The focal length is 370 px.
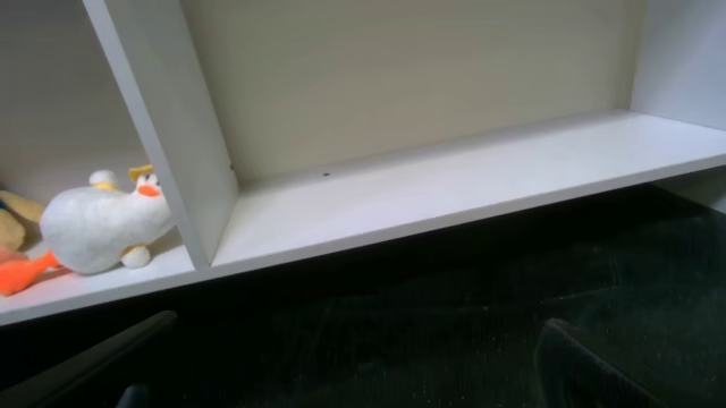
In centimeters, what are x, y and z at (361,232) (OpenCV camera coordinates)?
(0.0, 2.1, 31.4)

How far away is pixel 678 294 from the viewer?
308 millimetres

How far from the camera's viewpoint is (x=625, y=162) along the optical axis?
35.1 cm

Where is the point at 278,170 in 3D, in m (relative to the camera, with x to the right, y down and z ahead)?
(-0.107, -0.048, 0.482)

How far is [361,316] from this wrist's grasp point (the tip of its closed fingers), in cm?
26.0

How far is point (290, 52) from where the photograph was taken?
0.420 metres

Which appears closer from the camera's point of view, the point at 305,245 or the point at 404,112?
the point at 305,245

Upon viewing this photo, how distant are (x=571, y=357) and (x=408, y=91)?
0.416m

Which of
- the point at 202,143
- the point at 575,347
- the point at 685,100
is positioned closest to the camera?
the point at 575,347

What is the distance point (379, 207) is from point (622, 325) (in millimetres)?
218

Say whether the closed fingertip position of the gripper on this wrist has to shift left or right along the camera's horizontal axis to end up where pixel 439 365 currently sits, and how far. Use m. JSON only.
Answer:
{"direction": "right", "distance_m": 0.061}

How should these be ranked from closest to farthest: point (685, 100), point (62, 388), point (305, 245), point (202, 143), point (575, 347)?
1. point (62, 388)
2. point (575, 347)
3. point (305, 245)
4. point (202, 143)
5. point (685, 100)

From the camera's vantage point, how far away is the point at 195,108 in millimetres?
362

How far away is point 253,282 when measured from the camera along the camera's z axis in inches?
16.98

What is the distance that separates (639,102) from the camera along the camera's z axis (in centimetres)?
48.1

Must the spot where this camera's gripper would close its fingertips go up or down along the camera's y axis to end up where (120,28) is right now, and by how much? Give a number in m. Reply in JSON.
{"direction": "up", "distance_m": 0.147}

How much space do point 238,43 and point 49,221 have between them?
0.251m

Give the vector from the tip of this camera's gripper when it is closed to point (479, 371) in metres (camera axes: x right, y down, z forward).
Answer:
(0.088, 0.092, 0.178)

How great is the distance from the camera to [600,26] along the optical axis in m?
0.457

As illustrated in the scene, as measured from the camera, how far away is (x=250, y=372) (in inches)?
12.34

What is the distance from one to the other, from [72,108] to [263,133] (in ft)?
0.675

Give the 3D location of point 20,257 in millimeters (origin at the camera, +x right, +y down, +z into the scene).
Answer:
(-328, 49, 356)

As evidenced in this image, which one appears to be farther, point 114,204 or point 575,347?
point 114,204

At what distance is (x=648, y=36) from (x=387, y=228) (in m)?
0.425

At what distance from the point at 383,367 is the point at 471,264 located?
0.153 metres

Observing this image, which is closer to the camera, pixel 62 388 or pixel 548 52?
pixel 62 388

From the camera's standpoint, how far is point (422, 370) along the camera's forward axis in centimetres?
28.6
